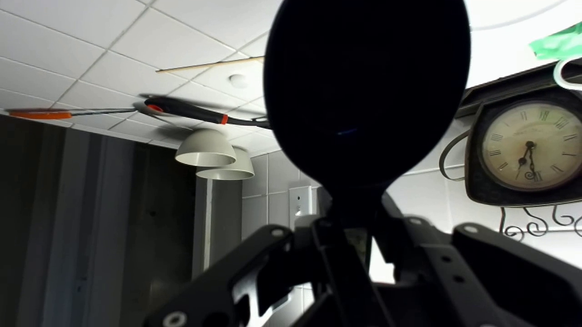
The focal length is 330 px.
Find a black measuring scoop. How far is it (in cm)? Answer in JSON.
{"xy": [364, 86], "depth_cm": 16.0}
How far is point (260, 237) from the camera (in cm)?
11.7
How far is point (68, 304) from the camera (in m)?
1.615
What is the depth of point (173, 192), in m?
2.928
